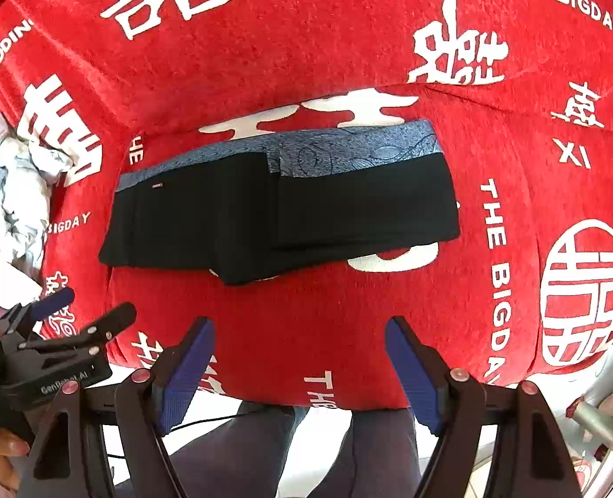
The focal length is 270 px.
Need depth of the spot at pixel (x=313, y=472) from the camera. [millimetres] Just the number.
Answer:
835
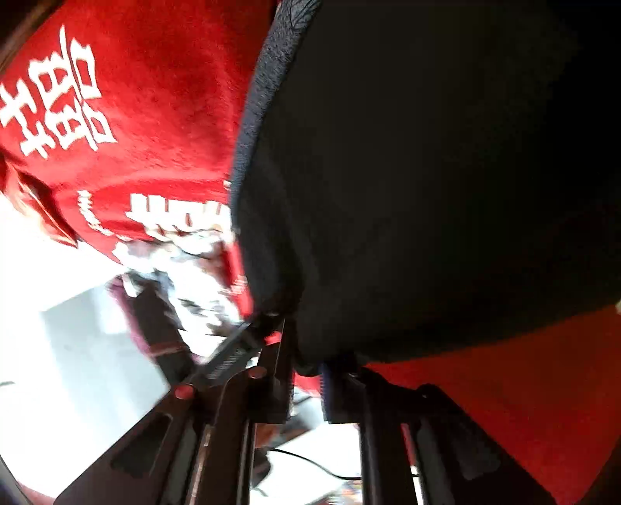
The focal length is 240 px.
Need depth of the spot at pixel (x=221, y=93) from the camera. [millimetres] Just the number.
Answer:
197
